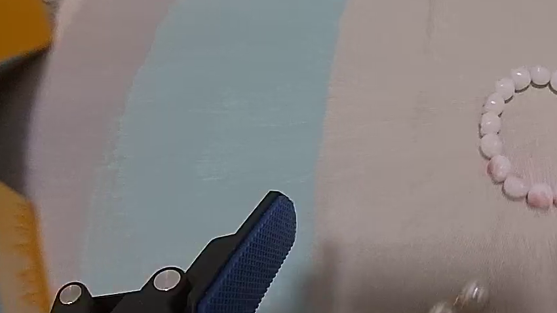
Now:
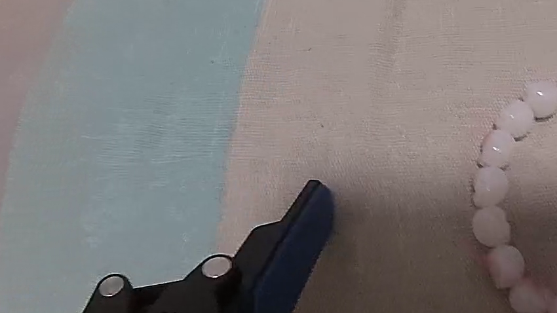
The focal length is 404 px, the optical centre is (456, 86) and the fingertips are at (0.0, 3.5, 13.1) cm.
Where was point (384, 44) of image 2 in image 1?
[424, 49]
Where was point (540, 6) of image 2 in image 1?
[518, 24]
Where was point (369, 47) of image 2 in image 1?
[414, 50]
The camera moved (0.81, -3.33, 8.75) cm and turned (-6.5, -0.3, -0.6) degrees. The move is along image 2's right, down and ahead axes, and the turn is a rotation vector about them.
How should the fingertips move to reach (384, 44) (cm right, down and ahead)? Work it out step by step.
In image 1: (424, 49)
Lens distortion: small
Without the rotation = (424, 49) rotated by (6.5, 0.3, 0.6) degrees = (426, 2)
Parallax in x = 426 - 384 = 42 px
Pixels from centre = 426 - 456 = -30 px
Depth = (focal length * move right - pixels from centre * move ahead) / parallax = (404 * 0.81 - (-30) * 8.75) / 42 = (327.24 - (-262.5)) / 42 = 589.74 / 42 = 14.0 cm
Right of the camera = (x - centre x) * depth / focal length = (384 - 456) * 14.0 / 404 = -2.5 cm
Down from the camera = (y - centre y) * depth / focal length = (44 - 86) * 14.0 / 404 = -1.5 cm
Offset = (right, down, depth) - fingertips = (-2.5, -1.5, 14.0) - (0.0, 3.5, 13.1) = (-2.5, -5.0, 0.9) cm
Would the fingertips close on that exact spot? no
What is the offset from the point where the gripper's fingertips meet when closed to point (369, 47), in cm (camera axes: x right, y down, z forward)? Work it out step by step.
In image 1: (414, 50)
Lens distortion: small
Without the rotation = (414, 50) rotated by (6.5, 0.3, 0.6) degrees = (416, 3)
Parallax in x = 416 - 369 = 47 px
Pixels from centre = 416 - 456 = -40 px
Depth = (focal length * move right - pixels from centre * move ahead) / parallax = (404 * 0.81 - (-40) * 8.75) / 47 = (327.24 - (-350)) / 47 = 677.24 / 47 = 14.4 cm
Right of the camera = (x - centre x) * depth / focal length = (369 - 456) * 14.4 / 404 = -3.1 cm
Down from the camera = (y - centre y) * depth / focal length = (47 - 86) * 14.4 / 404 = -1.4 cm
Offset = (right, down, depth) - fingertips = (-3.1, -1.4, 14.4) - (0.0, 3.5, 13.1) = (-3.1, -4.9, 1.3) cm
Would the fingertips close on that exact spot? no
